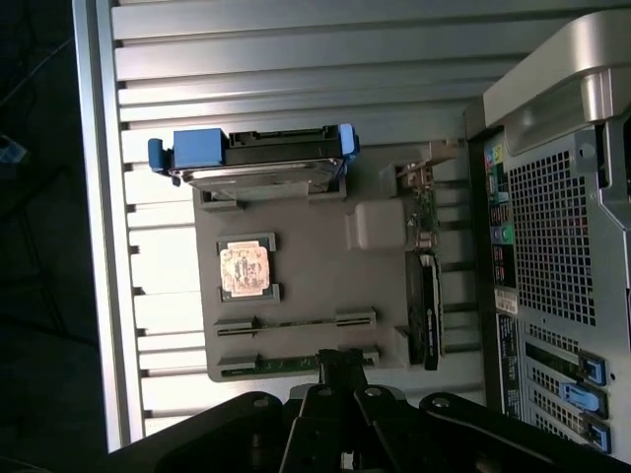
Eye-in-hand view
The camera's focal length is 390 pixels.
Prompt: is the surface at 367,351 nearer to camera compared to the surface at 419,182
True or false?
Response: false

Prompt: is the surface at 340,171 nearer to camera compared to the surface at 121,375
True or false?
Response: true

Prompt: is the surface at 296,155 nearer to camera compared to the surface at 469,216
True or false?
Response: true

Prompt: Need depth of the surface at 375,416 from the camera. No need to be exact.
Response: 4 inches

Prompt: Checking: how far is the surface at 469,216 from the surface at 296,155? No need to be exact.
Response: 9 inches

